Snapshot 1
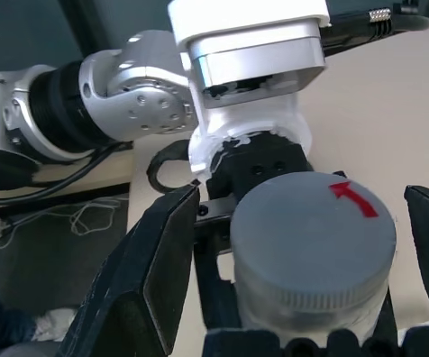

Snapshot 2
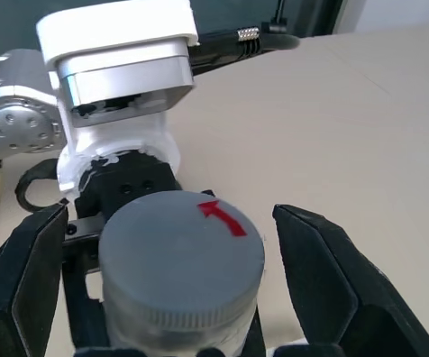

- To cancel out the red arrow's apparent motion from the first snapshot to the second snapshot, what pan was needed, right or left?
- Left
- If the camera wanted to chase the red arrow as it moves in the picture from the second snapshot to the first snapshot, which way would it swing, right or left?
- Right
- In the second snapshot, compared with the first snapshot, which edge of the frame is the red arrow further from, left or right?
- Right
